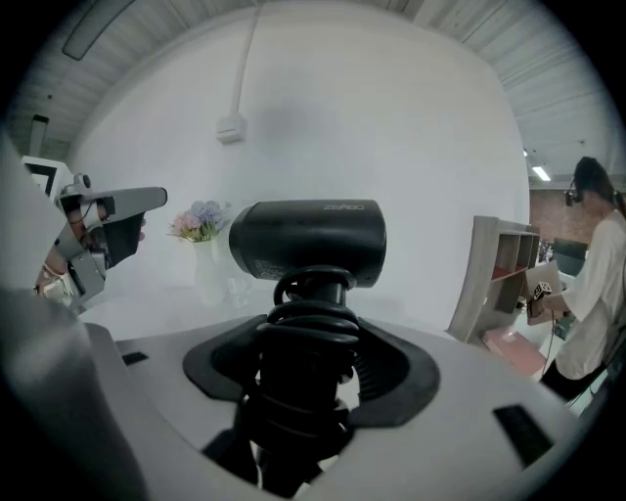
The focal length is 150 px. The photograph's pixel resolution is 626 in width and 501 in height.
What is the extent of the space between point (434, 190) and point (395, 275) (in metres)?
0.36

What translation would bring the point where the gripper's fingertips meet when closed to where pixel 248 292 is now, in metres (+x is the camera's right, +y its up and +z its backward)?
(-0.187, -0.081, -0.313)

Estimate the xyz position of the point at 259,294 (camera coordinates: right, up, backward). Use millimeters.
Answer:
(-185, -159, -486)

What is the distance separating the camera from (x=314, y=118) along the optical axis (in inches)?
15.74

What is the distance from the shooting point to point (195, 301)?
420 millimetres

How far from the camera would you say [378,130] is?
40.8 centimetres

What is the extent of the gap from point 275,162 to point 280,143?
0.07 metres

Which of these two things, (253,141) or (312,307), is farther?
(253,141)

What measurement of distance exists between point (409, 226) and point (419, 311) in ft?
1.30

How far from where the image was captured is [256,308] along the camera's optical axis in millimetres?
415

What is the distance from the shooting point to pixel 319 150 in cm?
42.3

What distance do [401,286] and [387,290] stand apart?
0.06m

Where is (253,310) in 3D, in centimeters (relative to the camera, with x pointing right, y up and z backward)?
(-17.6, -18.7, -40.6)

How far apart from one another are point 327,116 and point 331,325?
1.903 ft

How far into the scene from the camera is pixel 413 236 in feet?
1.59

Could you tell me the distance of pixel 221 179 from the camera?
43.6 cm

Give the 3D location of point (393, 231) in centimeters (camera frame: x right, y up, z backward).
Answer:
(28.4, 5.9, -48.1)

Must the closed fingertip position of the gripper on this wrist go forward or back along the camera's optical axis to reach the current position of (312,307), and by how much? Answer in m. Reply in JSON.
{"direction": "back", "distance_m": 0.018}

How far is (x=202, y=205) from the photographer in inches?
12.97

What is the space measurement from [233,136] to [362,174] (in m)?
0.45

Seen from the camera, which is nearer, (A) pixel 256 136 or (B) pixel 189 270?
(A) pixel 256 136

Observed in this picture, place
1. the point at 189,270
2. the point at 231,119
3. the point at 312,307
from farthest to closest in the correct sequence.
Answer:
1. the point at 189,270
2. the point at 231,119
3. the point at 312,307

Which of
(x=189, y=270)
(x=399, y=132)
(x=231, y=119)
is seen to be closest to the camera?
(x=231, y=119)

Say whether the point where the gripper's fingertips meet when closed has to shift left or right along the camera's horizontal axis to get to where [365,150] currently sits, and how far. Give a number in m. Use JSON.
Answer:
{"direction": "right", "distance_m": 0.181}

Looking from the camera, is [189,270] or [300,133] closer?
[300,133]

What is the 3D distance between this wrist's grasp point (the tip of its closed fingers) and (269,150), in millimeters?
505

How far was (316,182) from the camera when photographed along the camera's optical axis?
445 mm
